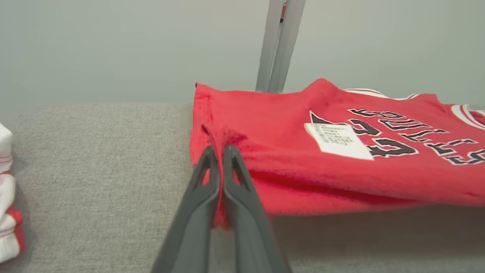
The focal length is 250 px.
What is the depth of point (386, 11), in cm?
55.9
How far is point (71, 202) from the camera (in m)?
0.18
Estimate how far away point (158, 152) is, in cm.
23.5
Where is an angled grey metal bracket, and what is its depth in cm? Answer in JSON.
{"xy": [280, 36], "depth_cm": 57.6}
